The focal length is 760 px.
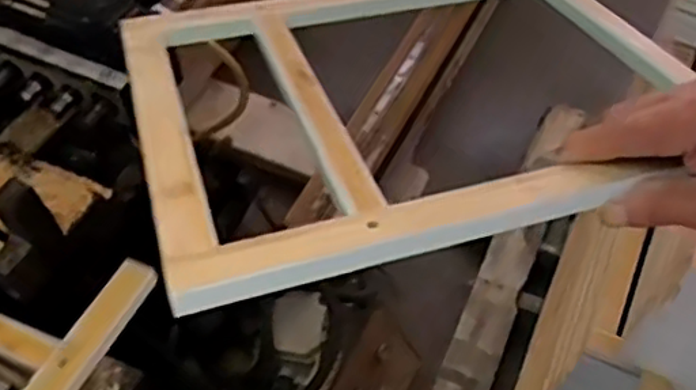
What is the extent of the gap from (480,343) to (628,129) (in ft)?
3.974

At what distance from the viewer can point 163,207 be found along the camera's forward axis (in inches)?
14.67

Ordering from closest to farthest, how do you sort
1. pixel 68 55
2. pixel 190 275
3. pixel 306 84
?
pixel 190 275, pixel 306 84, pixel 68 55

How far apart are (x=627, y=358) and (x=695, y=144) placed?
0.454 m

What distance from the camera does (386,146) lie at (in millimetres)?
1672

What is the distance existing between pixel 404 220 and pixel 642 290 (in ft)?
1.397

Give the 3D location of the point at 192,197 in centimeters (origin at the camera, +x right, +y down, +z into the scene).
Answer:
(-7.5, 0.1, 37.6)

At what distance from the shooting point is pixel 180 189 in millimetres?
382

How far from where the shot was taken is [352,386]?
1.288m

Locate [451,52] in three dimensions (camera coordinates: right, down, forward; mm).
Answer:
(258, -355, 1859)

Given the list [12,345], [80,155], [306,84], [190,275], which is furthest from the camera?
[80,155]

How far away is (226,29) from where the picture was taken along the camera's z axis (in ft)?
1.758

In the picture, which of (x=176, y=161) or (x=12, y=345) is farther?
(x=12, y=345)

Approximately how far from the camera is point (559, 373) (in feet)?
2.787

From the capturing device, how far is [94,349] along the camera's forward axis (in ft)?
1.696

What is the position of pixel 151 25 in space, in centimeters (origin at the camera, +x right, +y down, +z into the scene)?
(-13.2, -11.5, 52.6)

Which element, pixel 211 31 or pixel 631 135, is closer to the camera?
pixel 631 135

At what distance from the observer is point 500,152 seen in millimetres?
2100

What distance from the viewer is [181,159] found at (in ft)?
1.322

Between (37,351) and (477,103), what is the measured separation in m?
1.625

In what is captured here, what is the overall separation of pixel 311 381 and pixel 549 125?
971 mm

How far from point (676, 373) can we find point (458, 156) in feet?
4.741

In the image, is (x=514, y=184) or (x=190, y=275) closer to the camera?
(x=190, y=275)
